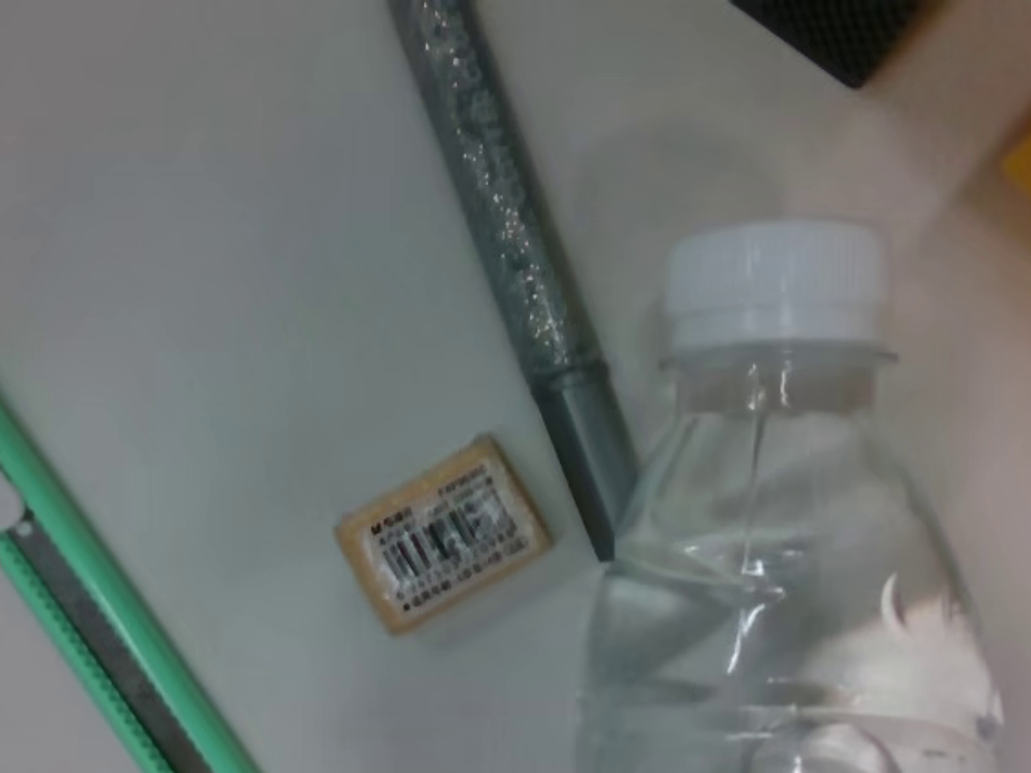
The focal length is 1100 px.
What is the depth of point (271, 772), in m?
0.20
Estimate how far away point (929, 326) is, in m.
0.19
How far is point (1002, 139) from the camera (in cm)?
18.8
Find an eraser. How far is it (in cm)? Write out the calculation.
Location: (461, 525)
Opposite edges: (360, 584), (521, 490)
Size in the image = sqrt((521 - 360)^2 + (584 - 490)^2) = 186 px
True size: about 3.2 cm
Distance = focal length * true size / size in the image = 1100 * 3.2 / 186 = 18.9 cm
